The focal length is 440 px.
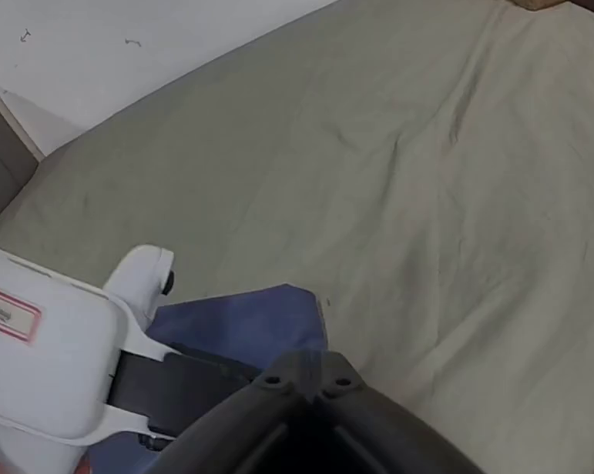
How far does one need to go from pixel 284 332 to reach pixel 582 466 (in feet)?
0.68

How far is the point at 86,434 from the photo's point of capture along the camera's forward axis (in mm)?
151

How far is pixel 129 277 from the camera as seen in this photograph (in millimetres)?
206

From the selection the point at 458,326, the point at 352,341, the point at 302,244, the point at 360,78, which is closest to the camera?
the point at 458,326

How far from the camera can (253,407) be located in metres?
0.09

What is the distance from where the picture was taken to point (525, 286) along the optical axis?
27.2 cm

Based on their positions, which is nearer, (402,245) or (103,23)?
(402,245)

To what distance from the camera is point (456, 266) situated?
313 millimetres

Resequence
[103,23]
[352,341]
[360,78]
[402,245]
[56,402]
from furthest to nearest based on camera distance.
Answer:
[103,23], [360,78], [402,245], [352,341], [56,402]

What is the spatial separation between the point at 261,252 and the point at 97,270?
10.93 inches

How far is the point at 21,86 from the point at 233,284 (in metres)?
1.39

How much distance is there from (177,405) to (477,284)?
0.713 ft

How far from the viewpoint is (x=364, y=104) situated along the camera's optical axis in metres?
0.56

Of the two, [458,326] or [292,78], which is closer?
[458,326]

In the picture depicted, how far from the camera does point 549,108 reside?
14.85 inches

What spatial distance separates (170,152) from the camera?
2.515ft

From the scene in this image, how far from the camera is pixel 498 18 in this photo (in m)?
0.57

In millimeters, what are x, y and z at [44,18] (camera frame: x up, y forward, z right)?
(670, 1135, -823)

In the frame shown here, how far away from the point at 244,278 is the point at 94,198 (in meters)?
0.52

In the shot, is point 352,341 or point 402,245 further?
point 402,245

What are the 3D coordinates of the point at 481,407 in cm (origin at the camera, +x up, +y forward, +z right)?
(-10.3, 23.4, 10.6)

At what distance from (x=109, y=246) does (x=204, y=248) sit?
20.4 cm

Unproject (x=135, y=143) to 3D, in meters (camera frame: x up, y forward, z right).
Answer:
(0.202, 0.923, -0.364)
